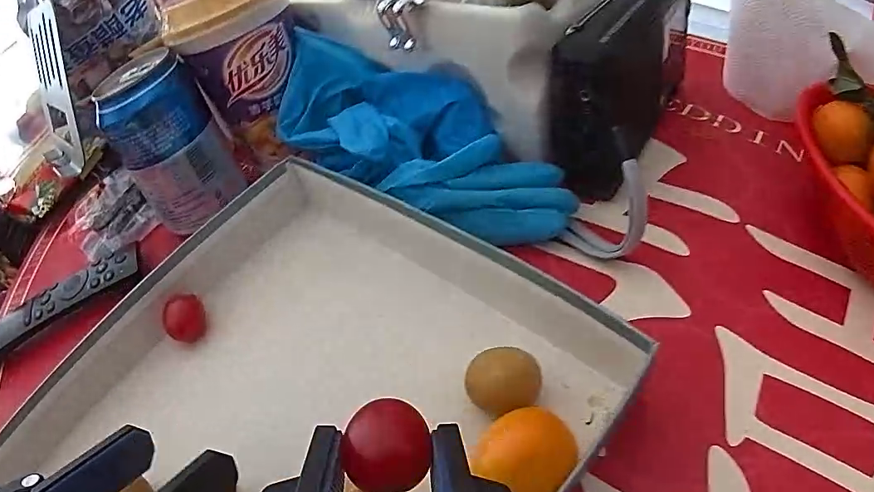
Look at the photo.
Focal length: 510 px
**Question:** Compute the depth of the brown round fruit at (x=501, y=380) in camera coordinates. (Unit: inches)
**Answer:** 6.7 in.

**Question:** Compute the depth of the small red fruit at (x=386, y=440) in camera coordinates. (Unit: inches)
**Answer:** 4.4 in.

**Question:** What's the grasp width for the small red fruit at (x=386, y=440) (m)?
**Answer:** 0.022 m.

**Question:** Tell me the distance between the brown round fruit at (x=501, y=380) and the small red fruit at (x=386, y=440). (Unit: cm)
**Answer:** 7.1 cm.

